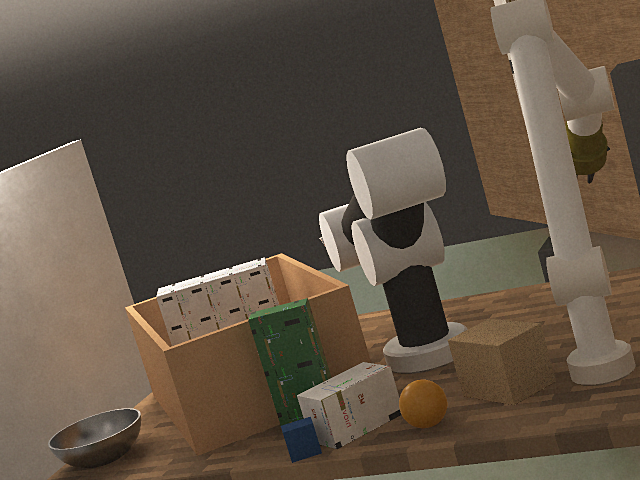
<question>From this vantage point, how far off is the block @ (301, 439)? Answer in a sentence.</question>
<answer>In camera coordinates, the block @ (301, 439) has a depth of 5.9 feet.</answer>
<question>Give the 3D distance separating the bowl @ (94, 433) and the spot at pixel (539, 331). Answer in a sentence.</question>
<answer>Measured in 3D, the distance from the bowl @ (94, 433) to the spot at pixel (539, 331) is 2.5 feet.</answer>
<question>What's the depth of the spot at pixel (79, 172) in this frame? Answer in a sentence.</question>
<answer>The camera sees the spot at pixel (79, 172) at a depth of 8.5 feet.</answer>
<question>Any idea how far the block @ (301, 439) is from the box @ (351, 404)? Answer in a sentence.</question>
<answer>The block @ (301, 439) and the box @ (351, 404) are 0.3 feet apart.</answer>
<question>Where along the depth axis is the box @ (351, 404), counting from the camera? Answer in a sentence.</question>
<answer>The distance between the camera and the box @ (351, 404) comes out to 6.0 feet.</answer>
